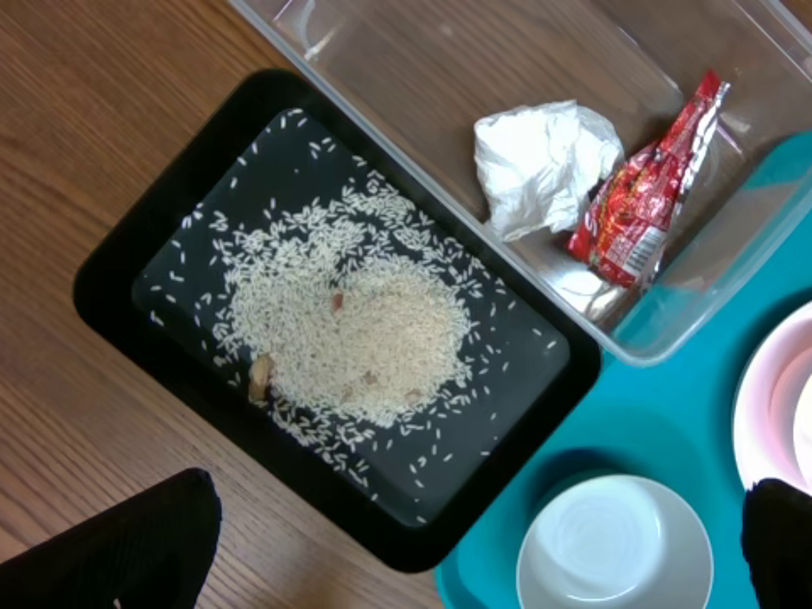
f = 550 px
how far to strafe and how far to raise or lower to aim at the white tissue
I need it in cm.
right by 3.5 and up by 1.7
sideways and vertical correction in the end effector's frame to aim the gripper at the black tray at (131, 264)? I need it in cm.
left by 22.1 and down by 5.4
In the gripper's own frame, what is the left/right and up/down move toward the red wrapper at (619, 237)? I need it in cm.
right by 8.0 and down by 3.5
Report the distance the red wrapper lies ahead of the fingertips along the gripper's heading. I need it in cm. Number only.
24.2
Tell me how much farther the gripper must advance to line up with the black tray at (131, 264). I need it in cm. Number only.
24.5
